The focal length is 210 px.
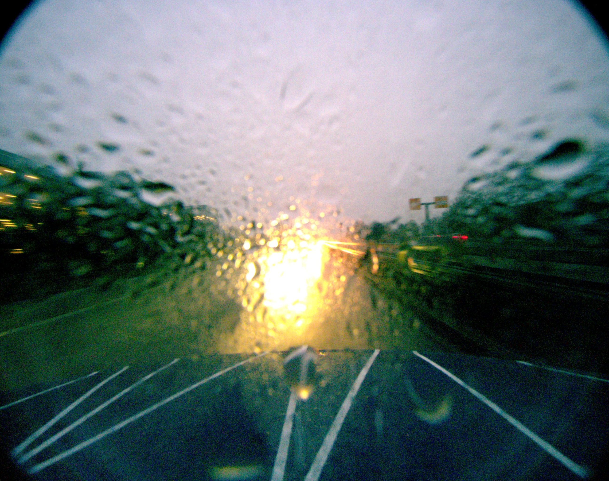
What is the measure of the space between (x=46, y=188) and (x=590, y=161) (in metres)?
60.5

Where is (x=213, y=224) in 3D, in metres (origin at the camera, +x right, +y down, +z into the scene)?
(-23.10, -4.70, 53.52)

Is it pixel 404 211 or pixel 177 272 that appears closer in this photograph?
pixel 177 272

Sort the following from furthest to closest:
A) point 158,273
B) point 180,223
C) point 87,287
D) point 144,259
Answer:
1. point 180,223
2. point 144,259
3. point 158,273
4. point 87,287

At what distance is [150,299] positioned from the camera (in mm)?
6830

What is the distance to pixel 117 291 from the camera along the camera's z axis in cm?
838

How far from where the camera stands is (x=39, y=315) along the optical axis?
18.6ft

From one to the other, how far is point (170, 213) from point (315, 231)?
1275 inches

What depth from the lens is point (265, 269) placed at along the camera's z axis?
13.1 meters

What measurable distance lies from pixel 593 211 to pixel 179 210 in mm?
58668

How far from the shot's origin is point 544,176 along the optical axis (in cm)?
2821

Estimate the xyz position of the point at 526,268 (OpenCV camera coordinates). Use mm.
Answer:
(3374, 385, 3271)

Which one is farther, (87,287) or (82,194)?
(82,194)

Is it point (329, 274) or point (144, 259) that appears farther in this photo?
point (144, 259)

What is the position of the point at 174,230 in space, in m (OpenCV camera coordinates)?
(-25.05, -2.30, 40.76)

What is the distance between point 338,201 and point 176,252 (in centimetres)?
3140

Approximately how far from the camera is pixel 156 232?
33.3m

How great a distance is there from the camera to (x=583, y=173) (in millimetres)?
25844

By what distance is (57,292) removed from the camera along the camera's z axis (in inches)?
333

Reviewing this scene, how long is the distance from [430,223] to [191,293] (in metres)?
36.3

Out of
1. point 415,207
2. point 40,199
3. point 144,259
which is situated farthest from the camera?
point 415,207

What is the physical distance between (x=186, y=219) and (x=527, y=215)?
58.5 m

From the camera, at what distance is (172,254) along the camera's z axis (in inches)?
1435
